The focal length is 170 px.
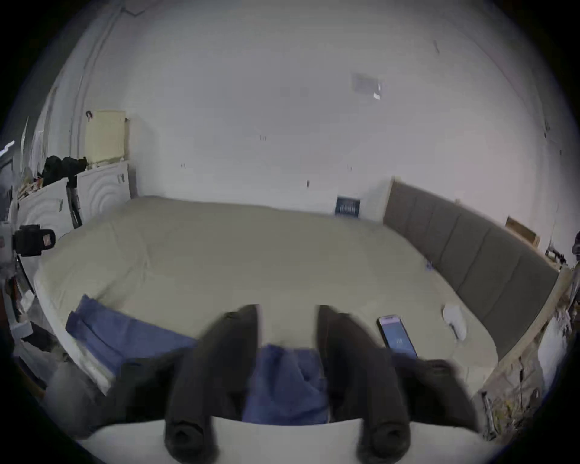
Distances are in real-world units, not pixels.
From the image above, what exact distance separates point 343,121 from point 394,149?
0.425 m

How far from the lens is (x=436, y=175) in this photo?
1040 millimetres

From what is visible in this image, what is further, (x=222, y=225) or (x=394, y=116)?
(x=394, y=116)

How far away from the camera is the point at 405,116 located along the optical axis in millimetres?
889

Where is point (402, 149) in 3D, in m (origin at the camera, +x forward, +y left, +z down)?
(0.998, -0.835, -0.617)

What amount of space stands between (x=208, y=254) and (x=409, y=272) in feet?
2.438

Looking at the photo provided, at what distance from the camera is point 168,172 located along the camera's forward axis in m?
1.145

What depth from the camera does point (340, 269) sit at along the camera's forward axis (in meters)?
0.562

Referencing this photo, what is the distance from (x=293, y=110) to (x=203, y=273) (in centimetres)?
109.2

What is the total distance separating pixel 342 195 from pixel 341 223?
0.290 metres

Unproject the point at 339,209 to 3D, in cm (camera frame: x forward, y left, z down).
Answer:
(121.9, -35.8, -16.5)

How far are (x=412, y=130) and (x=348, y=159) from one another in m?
0.603

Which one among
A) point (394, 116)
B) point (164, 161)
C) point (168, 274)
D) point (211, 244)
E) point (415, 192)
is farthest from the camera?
point (164, 161)

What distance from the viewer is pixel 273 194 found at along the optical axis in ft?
3.939

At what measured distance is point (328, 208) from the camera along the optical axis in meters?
1.225

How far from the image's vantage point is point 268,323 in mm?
351

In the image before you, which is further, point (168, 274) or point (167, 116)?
point (167, 116)

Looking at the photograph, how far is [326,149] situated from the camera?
1.056 meters

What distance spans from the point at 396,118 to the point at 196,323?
1539mm

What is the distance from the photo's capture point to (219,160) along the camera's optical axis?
3.638 feet

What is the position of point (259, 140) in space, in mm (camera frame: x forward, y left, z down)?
(1051, 212, -622)

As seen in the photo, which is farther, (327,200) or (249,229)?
(327,200)

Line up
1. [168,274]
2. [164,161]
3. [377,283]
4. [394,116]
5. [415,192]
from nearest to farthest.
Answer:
[168,274] < [377,283] < [415,192] < [394,116] < [164,161]
